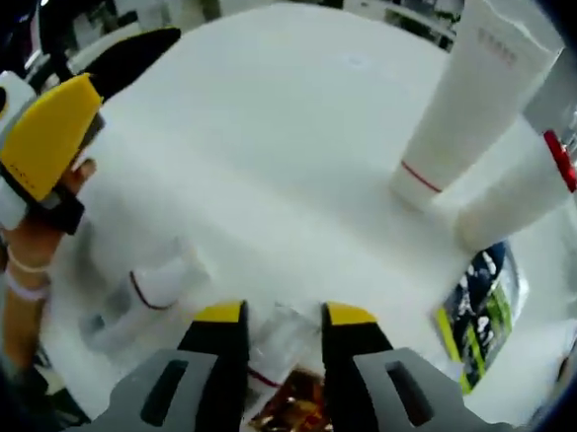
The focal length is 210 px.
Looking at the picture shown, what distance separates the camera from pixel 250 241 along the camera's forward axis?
0.467ft

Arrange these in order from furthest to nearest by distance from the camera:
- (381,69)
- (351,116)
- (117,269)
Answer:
(381,69), (351,116), (117,269)

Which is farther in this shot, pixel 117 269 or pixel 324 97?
pixel 324 97

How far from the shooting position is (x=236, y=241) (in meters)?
0.142

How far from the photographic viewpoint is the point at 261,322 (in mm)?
122

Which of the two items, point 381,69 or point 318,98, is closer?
point 318,98

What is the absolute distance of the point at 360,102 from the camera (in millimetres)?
209

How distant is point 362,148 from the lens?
0.178 meters

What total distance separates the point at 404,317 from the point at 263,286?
10.4cm

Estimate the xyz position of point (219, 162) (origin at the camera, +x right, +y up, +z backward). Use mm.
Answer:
(-58, 46, -168)

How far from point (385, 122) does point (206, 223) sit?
20.5 cm

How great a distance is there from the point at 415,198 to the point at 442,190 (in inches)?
1.04

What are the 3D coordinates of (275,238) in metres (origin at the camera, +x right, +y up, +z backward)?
(-0.009, -0.015, -0.144)

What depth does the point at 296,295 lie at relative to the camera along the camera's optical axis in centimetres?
12.9

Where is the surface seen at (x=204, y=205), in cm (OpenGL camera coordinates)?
(-6.5, 0.8, -15.2)

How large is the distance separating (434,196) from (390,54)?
1.203 feet

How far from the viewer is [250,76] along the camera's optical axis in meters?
0.226

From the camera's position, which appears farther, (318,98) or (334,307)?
(318,98)

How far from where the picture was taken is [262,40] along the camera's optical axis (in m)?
0.288

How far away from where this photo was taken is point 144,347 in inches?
4.18

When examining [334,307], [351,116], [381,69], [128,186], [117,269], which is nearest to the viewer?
[334,307]

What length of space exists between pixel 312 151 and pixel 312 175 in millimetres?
25

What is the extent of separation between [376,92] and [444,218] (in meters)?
0.180
